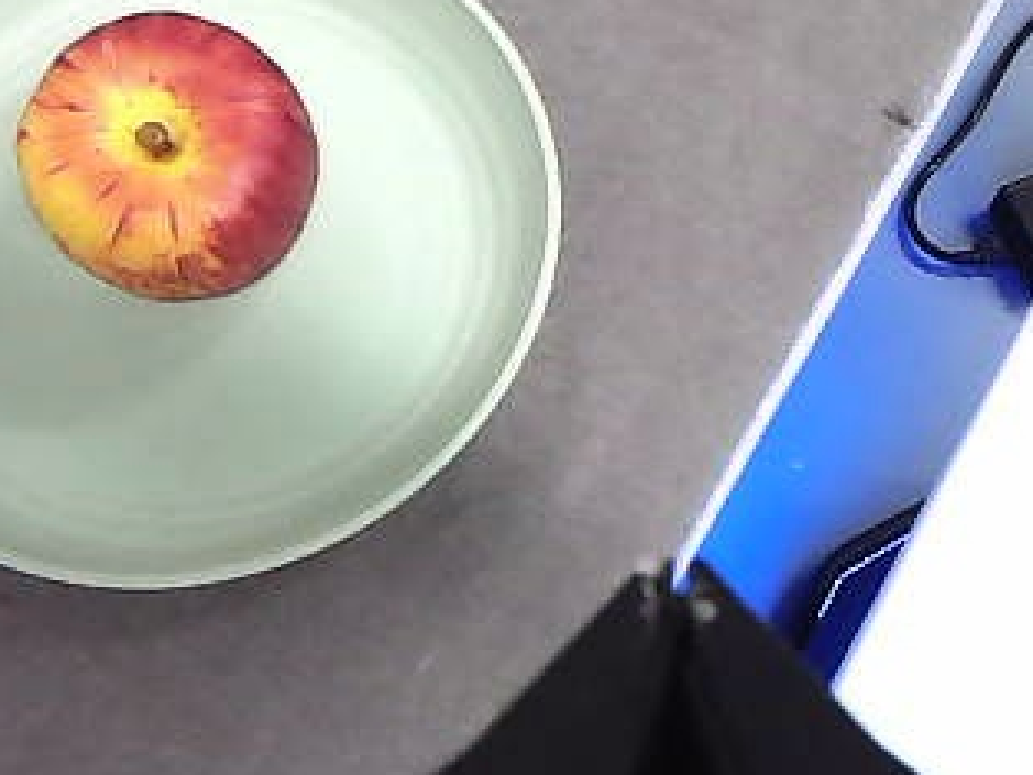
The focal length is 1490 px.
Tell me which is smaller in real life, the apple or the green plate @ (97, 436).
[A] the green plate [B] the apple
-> [B] the apple
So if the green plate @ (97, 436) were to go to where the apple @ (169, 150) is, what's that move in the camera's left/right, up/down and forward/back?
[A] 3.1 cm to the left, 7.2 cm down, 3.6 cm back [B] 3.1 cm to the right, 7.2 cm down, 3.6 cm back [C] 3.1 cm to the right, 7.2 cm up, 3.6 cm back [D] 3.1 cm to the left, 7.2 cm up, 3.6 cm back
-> [C] 3.1 cm to the right, 7.2 cm up, 3.6 cm back
